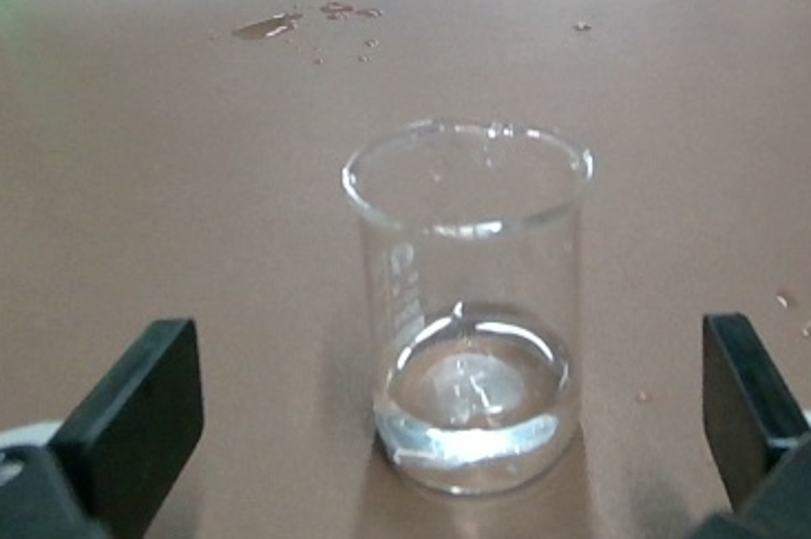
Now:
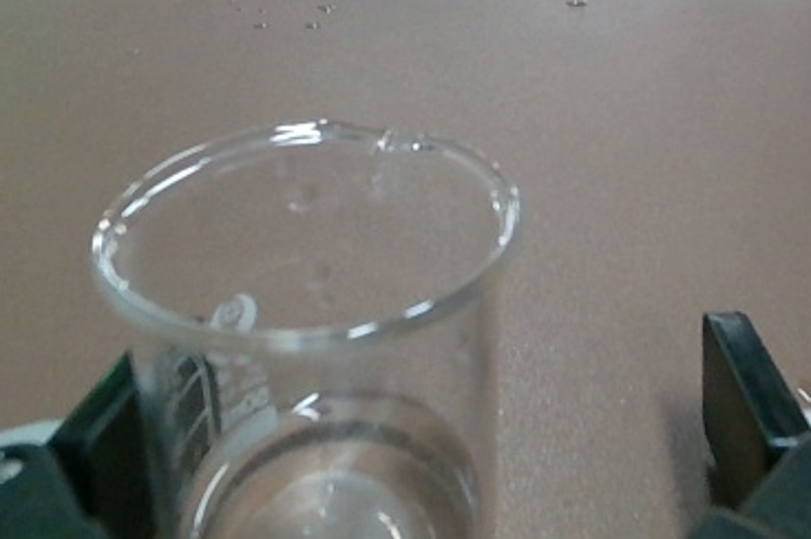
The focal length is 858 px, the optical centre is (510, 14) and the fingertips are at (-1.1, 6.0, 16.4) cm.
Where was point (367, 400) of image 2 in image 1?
[490, 309]
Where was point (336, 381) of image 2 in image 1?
[472, 286]
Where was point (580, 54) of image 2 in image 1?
[591, 70]
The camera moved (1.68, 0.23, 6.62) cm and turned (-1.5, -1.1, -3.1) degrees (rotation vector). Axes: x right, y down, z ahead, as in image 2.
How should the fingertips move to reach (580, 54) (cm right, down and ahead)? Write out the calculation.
Match in image 1: (591, 70)
Lens distortion: small
Without the rotation = (591, 70) rotated by (1.5, 1.1, 3.1) degrees = (605, 52)
Parallax in x = 605 − 580 = 25 px
Pixels from centre = 605 − 510 = 95 px
Depth = (focal length × move right − pixels from centre × move ahead) / parallax = (858 × 1.68 − 95 × 6.62) / 25 = (1441.44 − 628.9) / 25 = 812.54 / 25 = 32.5 cm
Right of the camera = (x − centre x) × depth / focal length = (580 − 510) × 32.5 / 858 = 2.7 cm
Down from the camera = (y − centre y) × depth / focal length = (54 − 14) × 32.5 / 858 = 1.5 cm
Offset = (right, down, depth) − fingertips = (2.7, 1.5, 32.5) − (-1.1, 6.0, 16.4) = (3.8, -4.5, 16.1) cm
Would closing now pinch that exact spot? no
